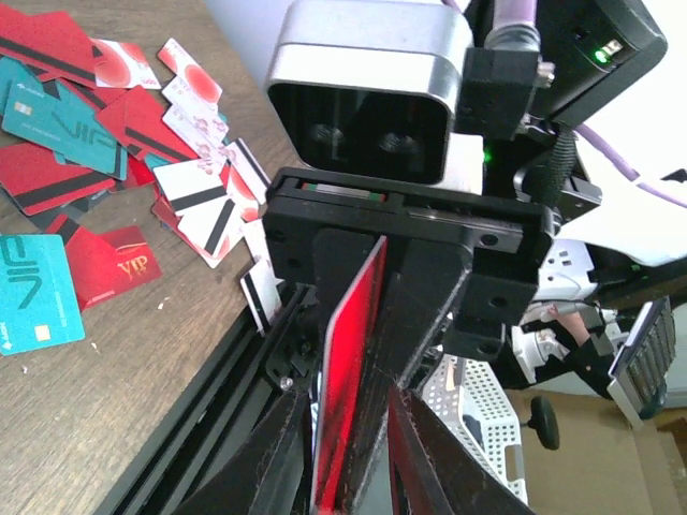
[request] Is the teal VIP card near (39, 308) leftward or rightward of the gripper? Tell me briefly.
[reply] Left, judging by the image.
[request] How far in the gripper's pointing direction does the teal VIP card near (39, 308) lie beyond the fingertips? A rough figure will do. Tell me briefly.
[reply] Something like 19cm.
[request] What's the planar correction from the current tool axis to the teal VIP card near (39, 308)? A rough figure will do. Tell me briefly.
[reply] It's 23cm left and 9cm down in the gripper's frame.
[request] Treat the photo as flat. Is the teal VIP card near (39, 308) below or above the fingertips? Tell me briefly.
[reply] In the photo, the teal VIP card near (39, 308) is above the fingertips.
